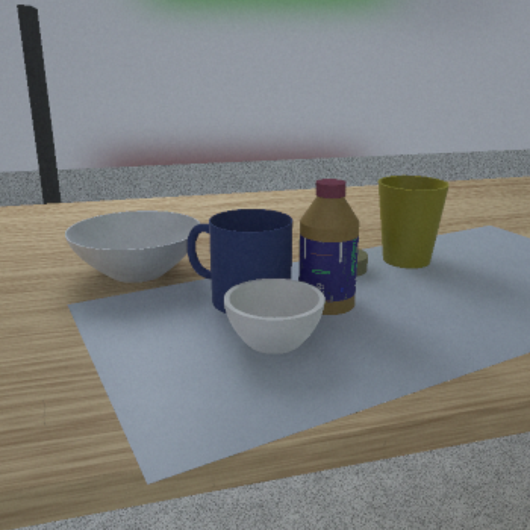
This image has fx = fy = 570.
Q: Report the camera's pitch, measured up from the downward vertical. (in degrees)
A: about 69 deg
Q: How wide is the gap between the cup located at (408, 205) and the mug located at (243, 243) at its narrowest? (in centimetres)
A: about 14.5 cm
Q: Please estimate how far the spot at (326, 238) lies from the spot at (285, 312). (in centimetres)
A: about 8.2 cm
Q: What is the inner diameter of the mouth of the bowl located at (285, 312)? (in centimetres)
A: about 8.1 cm
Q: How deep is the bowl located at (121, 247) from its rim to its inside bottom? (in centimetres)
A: about 5.3 cm
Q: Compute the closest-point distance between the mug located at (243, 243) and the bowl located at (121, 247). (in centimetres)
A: about 0.7 cm
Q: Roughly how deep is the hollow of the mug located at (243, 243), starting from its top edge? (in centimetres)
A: about 8.5 cm
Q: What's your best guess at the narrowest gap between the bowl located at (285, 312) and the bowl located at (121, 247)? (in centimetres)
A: about 11.1 cm
